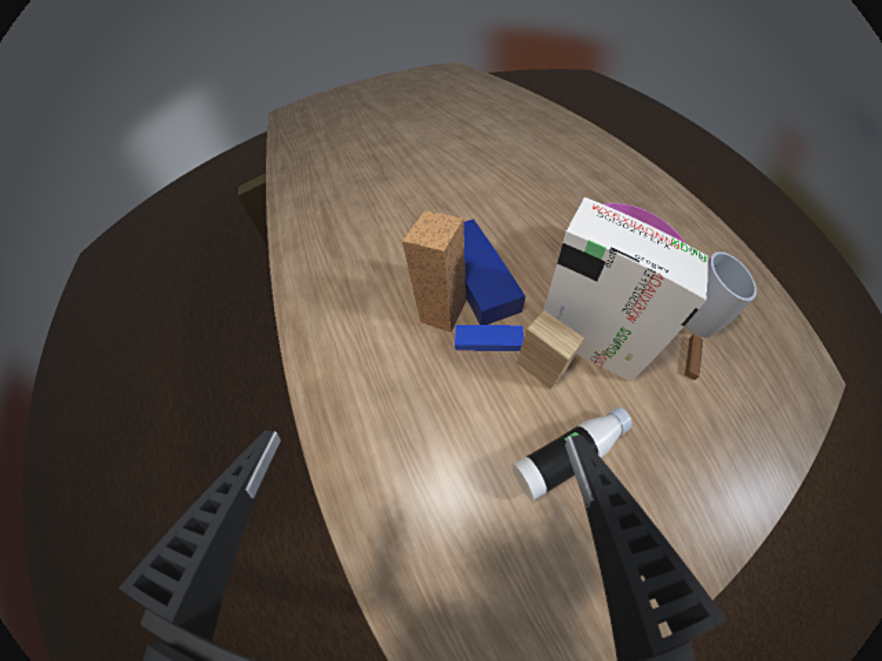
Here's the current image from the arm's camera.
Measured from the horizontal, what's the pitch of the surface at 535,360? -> 90°
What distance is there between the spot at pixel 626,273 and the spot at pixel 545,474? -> 19.6 centimetres
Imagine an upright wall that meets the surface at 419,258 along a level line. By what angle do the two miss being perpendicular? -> 90°
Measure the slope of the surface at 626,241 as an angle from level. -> 0°
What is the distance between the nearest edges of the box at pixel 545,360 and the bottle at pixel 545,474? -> 5.5 centimetres
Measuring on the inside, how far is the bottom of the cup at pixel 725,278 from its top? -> 9.7 centimetres
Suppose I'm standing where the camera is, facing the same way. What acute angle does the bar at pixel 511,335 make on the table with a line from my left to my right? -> 3°
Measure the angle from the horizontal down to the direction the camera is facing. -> 58°
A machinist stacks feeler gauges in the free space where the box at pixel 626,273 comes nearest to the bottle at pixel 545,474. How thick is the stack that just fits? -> 5.2 centimetres
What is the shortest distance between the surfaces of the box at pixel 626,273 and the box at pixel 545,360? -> 1.7 centimetres
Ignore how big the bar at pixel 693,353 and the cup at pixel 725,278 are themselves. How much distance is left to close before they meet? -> 1.1 centimetres
